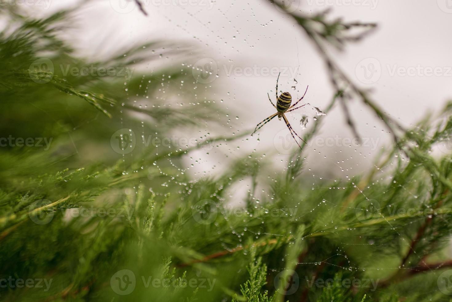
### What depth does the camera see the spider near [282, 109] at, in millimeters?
213mm.

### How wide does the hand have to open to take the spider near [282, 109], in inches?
1.1in.

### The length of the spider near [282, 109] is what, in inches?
1.6in.

